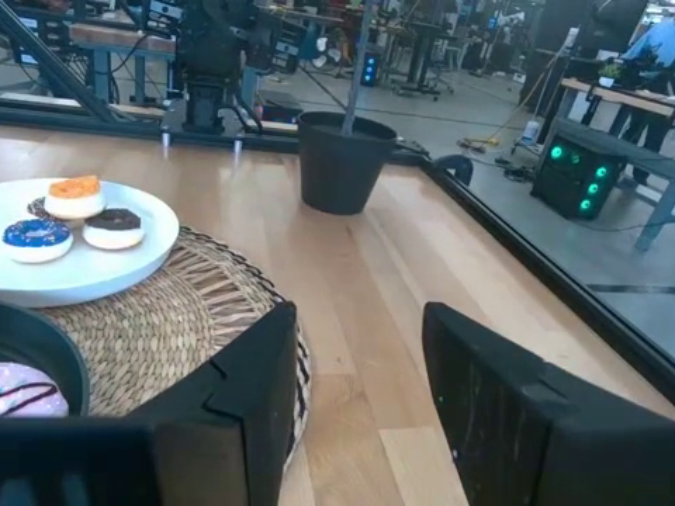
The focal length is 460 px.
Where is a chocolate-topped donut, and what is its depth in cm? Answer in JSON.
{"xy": [117, 218], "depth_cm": 39.9}
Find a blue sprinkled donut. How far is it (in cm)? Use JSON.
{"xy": [30, 232], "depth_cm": 35.6}
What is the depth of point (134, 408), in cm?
25.8
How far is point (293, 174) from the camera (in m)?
0.656
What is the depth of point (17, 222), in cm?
36.4
